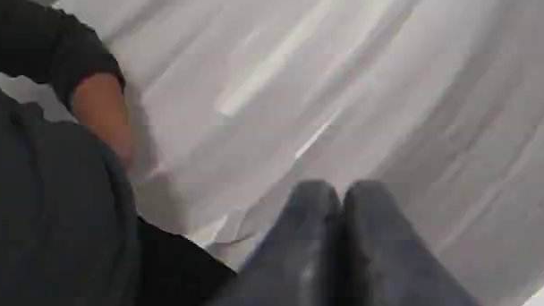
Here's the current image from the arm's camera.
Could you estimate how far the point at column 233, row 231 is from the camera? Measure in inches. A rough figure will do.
Around 40 in.
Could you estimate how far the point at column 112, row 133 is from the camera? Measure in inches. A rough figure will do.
Around 37 in.
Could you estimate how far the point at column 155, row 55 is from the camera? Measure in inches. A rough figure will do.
Around 40 in.
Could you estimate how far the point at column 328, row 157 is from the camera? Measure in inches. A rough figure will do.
Around 40 in.
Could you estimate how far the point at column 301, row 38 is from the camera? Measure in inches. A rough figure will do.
Around 39 in.
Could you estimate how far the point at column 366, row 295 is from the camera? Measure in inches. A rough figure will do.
Around 3 in.
